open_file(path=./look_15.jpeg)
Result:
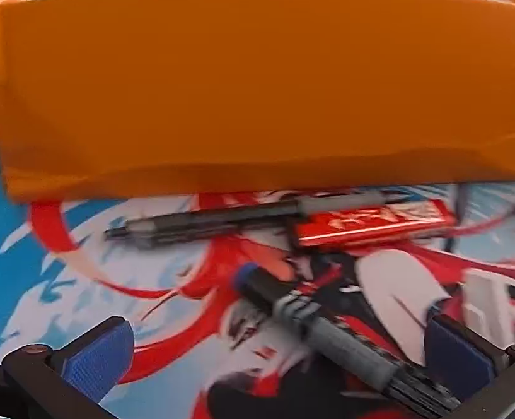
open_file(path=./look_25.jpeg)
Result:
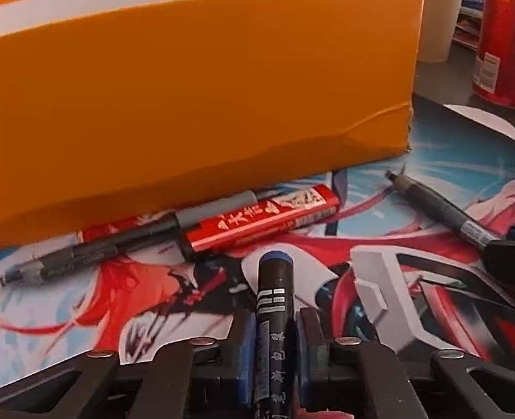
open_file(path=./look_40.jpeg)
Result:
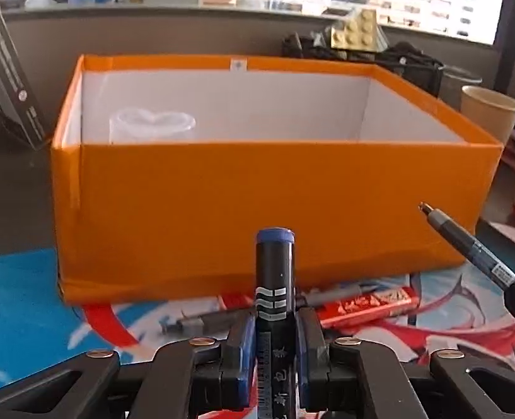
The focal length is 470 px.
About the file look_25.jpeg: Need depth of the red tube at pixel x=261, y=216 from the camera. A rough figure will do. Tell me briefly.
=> Roughly 8 inches.
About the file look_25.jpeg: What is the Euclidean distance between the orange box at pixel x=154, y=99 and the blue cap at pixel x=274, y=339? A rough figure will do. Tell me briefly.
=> Looks like 5 inches.
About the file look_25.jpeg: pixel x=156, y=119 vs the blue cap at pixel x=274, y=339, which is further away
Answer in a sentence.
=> The more distant is pixel x=156, y=119.
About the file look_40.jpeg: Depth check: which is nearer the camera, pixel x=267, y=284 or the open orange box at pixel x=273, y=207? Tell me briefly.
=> Should be pixel x=267, y=284.
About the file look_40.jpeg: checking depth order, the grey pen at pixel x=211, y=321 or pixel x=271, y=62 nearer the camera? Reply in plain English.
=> The grey pen at pixel x=211, y=321, by the look of it.
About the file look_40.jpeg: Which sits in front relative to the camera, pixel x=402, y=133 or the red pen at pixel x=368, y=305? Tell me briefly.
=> The red pen at pixel x=368, y=305, it seems.
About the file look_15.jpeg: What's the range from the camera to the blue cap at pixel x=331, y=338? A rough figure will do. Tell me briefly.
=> Roughly 6 inches.
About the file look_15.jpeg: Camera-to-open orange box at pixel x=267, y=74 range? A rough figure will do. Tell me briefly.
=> 7 inches or so.
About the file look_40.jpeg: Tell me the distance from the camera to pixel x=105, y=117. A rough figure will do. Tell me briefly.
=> About 16 inches.
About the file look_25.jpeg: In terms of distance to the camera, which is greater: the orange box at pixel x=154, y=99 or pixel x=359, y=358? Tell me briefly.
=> The orange box at pixel x=154, y=99, by depth.
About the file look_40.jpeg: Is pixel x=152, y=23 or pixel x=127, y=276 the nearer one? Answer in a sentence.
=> Pixel x=127, y=276 is the nearer one.
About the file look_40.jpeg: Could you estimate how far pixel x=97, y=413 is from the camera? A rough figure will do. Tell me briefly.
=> Looks like 3 inches.
